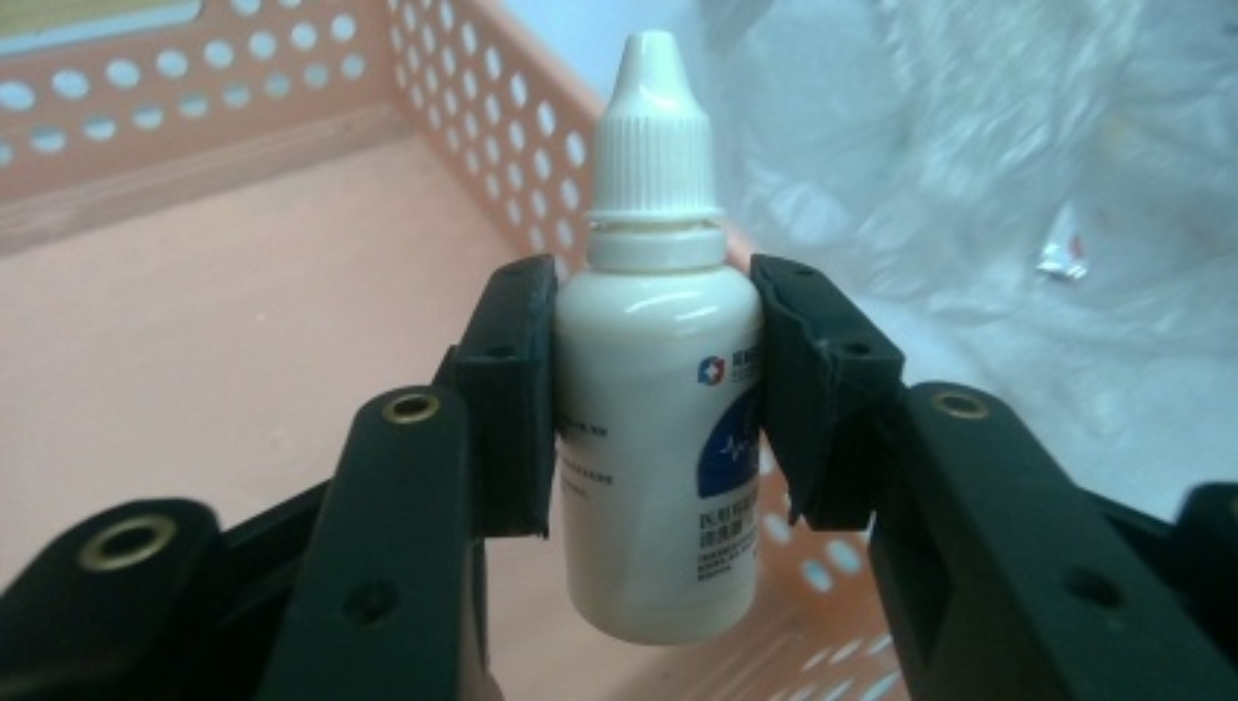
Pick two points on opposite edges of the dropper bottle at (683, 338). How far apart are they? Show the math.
Actual size ≈ 3.0 cm
Opposite edges: (559, 338), (760, 338)
Apparent size = 760 - 559 = 201 px
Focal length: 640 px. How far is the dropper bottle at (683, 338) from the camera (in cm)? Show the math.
Distance from the camera = focal length * actual size / apparent size = 640 * 3.0 / 201 = 9.6 cm
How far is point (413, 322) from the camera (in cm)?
21.5
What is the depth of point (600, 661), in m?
0.165
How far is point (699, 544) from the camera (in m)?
0.096
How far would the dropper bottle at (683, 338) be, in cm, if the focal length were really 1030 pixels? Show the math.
Distance from the camera = focal length * actual size / apparent size = 1030 * 3.0 / 201 = 15.4 cm
